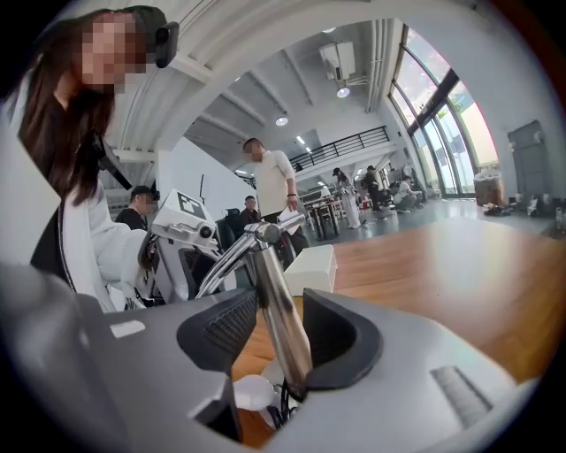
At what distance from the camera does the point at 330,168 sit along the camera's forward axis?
649.1 cm

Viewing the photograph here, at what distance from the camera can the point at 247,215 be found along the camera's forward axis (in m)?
2.332

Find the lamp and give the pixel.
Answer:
[249,391]

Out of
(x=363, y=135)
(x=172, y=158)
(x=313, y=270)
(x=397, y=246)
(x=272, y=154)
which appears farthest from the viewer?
(x=363, y=135)

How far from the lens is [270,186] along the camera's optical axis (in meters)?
1.244

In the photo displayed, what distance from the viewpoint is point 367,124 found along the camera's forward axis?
506.5 cm

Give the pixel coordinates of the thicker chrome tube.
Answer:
(276, 310)

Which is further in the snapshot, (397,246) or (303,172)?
(303,172)

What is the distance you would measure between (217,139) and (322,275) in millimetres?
8729

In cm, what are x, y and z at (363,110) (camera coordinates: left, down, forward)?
(-417.9, -572.1, 490.5)

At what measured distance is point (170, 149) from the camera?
1747 millimetres

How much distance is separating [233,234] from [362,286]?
244.9cm

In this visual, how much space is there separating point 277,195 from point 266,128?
25.698 feet

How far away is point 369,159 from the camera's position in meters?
5.728

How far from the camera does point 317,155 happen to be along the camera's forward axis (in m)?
6.612

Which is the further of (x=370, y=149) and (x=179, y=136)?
(x=370, y=149)

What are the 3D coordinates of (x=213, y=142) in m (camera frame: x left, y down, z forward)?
(3.889, -4.694, 6.571)

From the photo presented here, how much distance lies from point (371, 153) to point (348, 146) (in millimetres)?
1240

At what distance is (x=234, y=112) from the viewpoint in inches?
208.13
